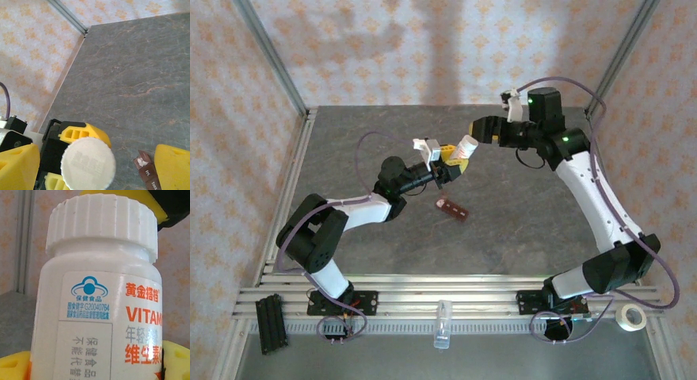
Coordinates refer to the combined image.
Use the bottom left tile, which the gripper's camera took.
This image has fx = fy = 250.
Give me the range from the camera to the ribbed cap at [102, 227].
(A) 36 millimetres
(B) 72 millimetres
B

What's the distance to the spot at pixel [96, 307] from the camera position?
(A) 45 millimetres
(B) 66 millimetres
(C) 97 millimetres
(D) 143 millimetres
B

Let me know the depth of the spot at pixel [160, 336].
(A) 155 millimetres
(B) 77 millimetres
B

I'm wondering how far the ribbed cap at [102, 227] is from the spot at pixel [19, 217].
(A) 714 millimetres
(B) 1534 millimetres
A

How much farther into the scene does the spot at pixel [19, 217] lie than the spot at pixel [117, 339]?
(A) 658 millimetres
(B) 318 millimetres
A

